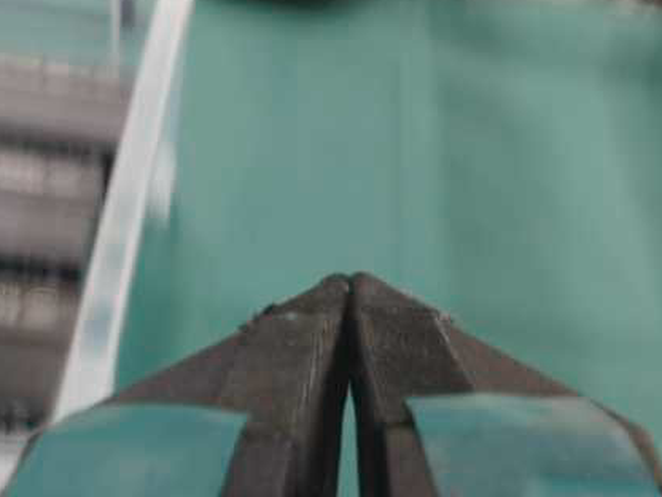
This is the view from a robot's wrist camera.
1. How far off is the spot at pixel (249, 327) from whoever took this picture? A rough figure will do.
~13 cm
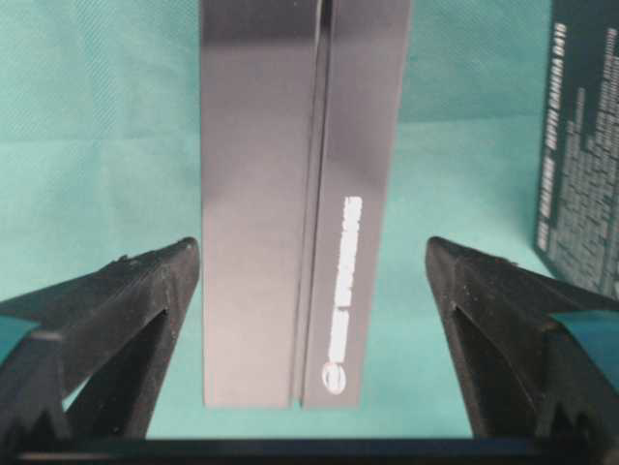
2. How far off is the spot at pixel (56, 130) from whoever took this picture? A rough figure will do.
~25 cm
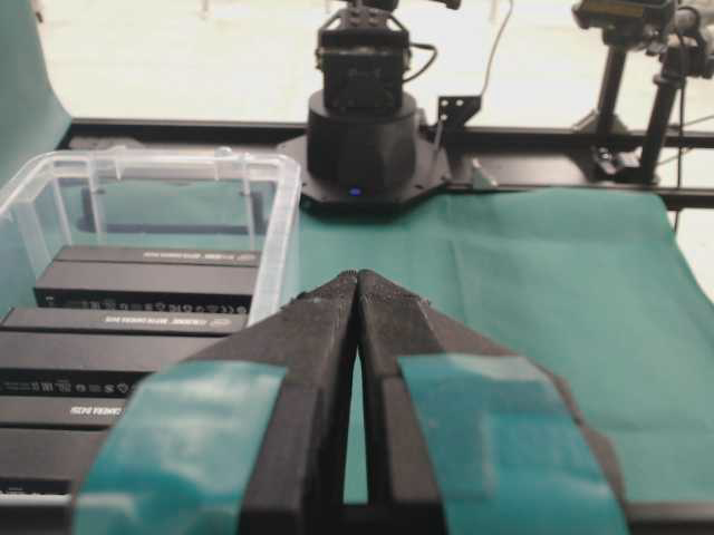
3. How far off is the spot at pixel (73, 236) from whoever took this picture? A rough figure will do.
~46 cm
